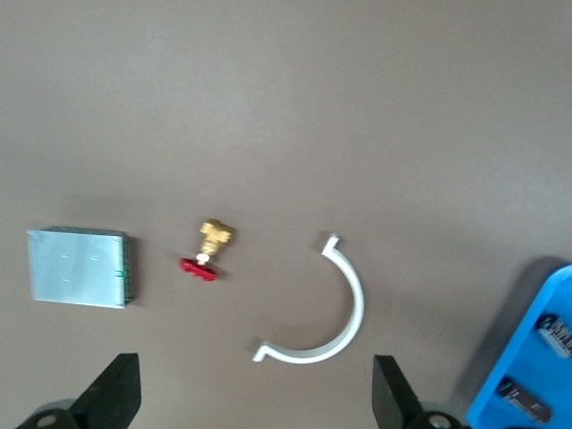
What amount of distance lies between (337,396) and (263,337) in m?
0.132

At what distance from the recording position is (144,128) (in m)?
0.516

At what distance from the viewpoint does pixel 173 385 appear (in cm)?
56.3

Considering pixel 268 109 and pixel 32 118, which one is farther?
pixel 32 118

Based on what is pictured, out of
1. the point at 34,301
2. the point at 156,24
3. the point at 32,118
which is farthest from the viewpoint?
the point at 34,301

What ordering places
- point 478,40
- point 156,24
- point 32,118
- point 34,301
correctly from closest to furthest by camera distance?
point 478,40, point 156,24, point 32,118, point 34,301

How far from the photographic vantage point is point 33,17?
511 mm

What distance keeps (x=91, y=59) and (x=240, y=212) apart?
10.85 inches

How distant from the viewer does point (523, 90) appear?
1.510 feet

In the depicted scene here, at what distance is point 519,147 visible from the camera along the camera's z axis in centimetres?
46.9

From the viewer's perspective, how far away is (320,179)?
0.500 meters

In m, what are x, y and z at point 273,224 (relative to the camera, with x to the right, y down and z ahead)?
(-0.017, 0.013, 0.515)

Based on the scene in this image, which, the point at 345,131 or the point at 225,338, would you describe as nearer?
the point at 345,131

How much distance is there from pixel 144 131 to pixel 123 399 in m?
0.439

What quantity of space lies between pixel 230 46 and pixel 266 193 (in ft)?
0.608

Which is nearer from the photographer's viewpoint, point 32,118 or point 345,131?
point 345,131

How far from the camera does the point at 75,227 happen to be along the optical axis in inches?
21.47

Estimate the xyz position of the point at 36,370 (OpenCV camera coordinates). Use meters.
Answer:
(-0.380, 0.237, 0.585)

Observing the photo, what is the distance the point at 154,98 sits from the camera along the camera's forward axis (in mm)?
509

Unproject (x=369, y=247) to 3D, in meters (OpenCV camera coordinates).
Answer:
(0.106, 0.043, 0.505)

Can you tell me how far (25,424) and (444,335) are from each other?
50.3 centimetres

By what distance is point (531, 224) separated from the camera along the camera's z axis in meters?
0.479

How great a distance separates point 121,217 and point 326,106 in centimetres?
30.9
